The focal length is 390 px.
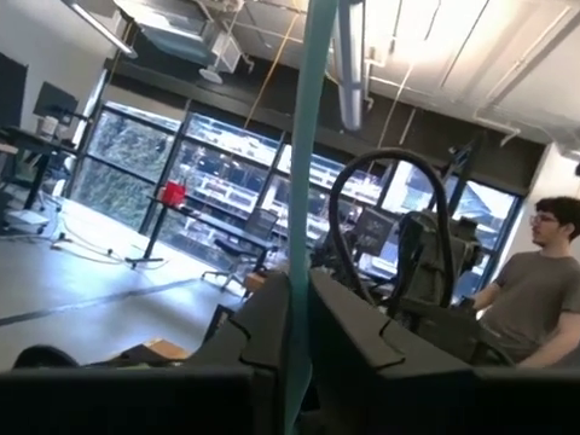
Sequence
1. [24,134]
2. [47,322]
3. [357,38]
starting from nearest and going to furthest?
1. [47,322]
2. [357,38]
3. [24,134]

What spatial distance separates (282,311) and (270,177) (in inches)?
178.39

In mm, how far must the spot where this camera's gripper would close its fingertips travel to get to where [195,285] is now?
4422

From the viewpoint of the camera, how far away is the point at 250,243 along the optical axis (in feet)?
14.024

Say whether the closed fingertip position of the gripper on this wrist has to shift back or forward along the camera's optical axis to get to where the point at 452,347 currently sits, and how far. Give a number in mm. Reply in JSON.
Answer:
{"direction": "forward", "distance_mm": 140}

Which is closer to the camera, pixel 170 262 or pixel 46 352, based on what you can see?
pixel 46 352

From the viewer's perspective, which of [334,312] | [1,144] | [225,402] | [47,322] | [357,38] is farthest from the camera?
[1,144]

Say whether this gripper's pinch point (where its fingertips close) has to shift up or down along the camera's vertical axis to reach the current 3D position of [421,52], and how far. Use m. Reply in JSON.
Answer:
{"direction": "up", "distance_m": 1.465}

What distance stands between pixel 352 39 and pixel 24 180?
368.9 cm

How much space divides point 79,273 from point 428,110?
3.866 metres

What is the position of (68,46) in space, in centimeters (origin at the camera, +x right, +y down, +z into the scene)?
(-259.2, -200.0, 439.8)

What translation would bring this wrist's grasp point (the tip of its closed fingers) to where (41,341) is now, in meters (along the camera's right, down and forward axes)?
(-1.406, 0.680, 1.992)

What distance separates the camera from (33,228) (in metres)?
3.770

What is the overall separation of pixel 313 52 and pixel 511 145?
4863 mm

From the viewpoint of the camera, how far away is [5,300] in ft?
7.797

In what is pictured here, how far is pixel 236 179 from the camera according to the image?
4.641 m

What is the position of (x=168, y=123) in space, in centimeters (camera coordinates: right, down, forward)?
(-152.4, -117.2, 481.8)

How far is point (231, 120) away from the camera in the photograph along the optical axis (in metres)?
4.714

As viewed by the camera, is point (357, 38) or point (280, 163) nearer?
point (357, 38)

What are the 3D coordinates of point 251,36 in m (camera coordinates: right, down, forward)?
(-0.435, -2.038, 4.402)

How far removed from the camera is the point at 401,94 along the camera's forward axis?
4246 mm

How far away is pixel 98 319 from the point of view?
2633mm

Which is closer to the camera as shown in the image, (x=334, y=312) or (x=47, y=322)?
(x=334, y=312)

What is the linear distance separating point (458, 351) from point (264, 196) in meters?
4.361

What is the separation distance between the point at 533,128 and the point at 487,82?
0.812 meters

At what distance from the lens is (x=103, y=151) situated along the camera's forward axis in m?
4.903

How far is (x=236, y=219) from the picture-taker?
4594 millimetres
